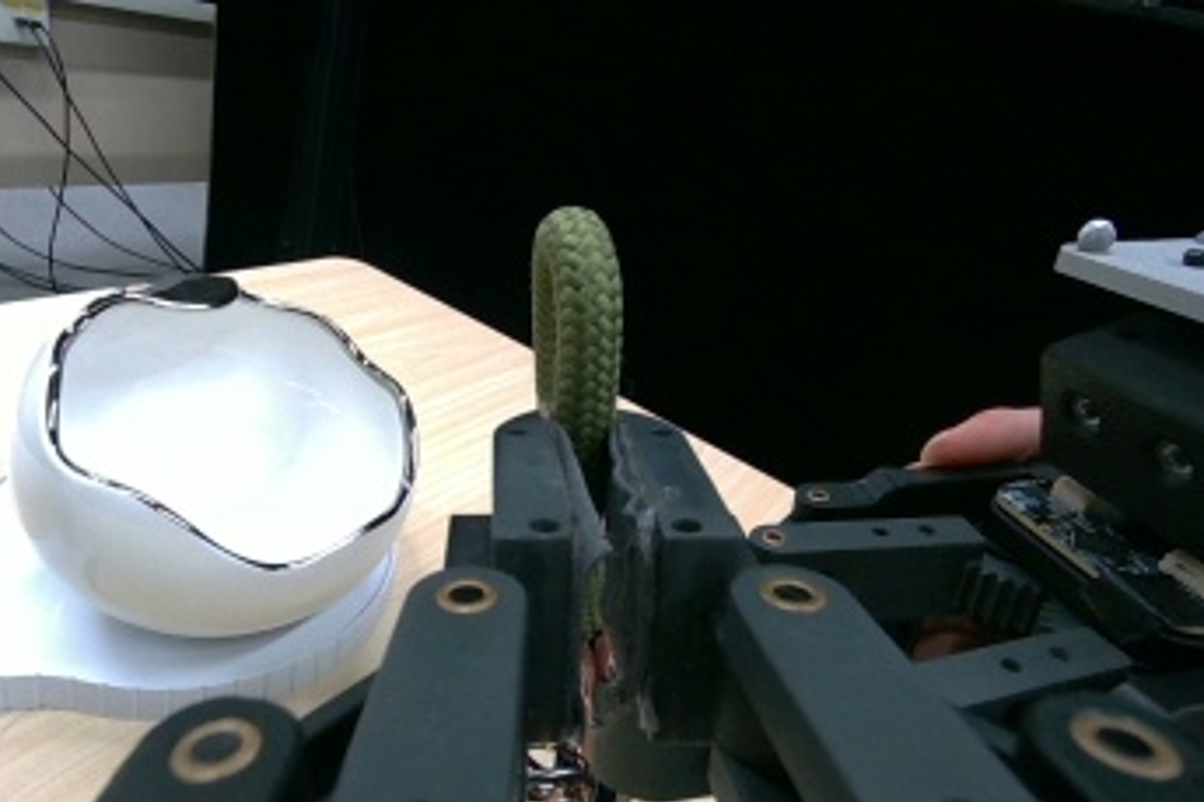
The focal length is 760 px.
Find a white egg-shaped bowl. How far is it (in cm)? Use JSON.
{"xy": [215, 446], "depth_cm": 31.4}
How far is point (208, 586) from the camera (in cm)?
22.5
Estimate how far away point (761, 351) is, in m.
1.021
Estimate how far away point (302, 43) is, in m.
1.235
